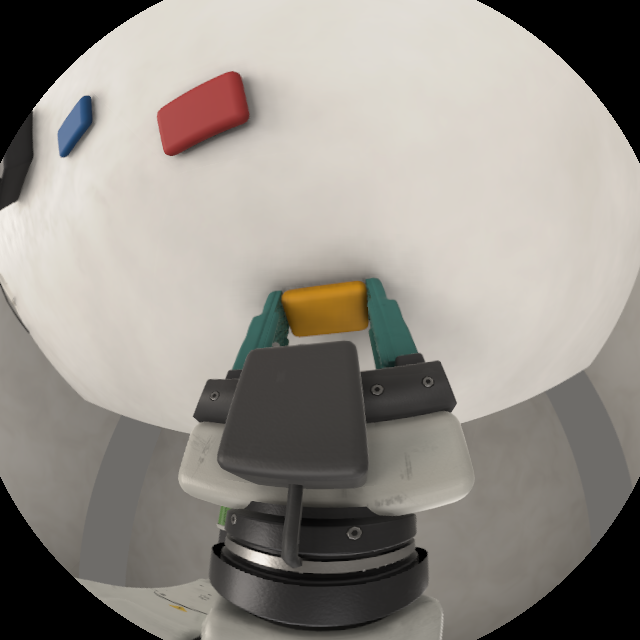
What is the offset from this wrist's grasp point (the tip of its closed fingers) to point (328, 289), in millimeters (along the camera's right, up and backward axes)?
(1, 5, 18)

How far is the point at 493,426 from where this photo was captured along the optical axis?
4.805 ft

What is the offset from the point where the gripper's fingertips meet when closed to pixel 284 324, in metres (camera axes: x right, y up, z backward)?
(-0.029, -0.018, 0.009)

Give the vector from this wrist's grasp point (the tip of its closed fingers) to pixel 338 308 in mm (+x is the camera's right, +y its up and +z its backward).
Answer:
(8, -7, 13)

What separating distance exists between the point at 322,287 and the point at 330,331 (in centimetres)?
3.5

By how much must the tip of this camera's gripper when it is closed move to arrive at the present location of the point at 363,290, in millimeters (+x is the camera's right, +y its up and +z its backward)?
(24, 5, 20)

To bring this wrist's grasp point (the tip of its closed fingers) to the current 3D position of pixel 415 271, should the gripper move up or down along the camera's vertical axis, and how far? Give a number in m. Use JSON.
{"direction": "up", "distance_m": 0.021}

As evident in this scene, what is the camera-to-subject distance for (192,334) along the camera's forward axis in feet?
0.620

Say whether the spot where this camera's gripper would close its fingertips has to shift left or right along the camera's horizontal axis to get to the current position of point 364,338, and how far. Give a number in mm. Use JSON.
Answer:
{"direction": "right", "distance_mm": 35}

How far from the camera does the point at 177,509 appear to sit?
123.5cm

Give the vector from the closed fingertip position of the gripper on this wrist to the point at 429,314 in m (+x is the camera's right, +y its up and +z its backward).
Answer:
(0.089, -0.010, -0.009)

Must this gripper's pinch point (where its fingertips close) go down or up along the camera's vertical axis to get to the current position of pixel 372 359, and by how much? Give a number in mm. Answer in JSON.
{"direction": "down", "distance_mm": 53}

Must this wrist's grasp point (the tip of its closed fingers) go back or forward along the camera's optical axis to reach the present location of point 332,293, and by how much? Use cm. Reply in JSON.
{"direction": "back", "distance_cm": 1.8}

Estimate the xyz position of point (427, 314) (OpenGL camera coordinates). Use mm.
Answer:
(91, 5, -166)

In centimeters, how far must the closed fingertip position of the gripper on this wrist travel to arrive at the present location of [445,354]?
14.3

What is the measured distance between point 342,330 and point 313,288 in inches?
1.51

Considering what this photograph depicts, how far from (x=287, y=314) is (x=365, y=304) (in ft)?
0.180

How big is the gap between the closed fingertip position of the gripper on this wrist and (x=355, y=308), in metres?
0.025

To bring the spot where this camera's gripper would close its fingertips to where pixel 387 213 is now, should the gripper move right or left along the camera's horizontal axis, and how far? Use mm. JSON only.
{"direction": "right", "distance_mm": 38}

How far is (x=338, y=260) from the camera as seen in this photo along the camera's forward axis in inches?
5.55
